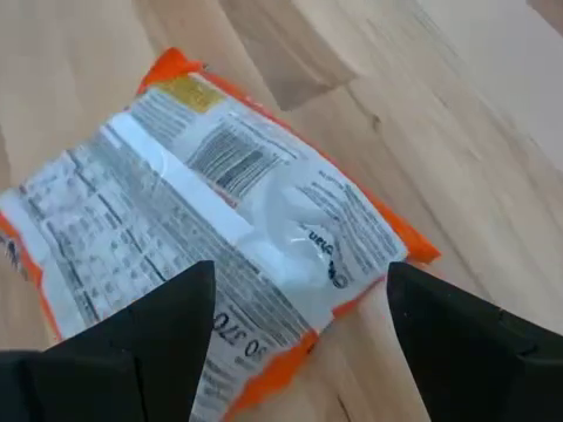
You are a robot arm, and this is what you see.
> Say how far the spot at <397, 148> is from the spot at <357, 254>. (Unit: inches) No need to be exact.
2
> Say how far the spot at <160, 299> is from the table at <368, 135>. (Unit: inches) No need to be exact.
5
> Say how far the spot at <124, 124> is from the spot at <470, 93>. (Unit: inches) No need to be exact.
6
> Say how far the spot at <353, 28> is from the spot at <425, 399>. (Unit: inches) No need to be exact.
7
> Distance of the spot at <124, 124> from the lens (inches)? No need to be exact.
6
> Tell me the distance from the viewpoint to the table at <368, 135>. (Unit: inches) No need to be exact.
7
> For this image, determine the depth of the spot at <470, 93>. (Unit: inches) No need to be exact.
7
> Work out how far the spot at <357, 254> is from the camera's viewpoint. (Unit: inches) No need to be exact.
5
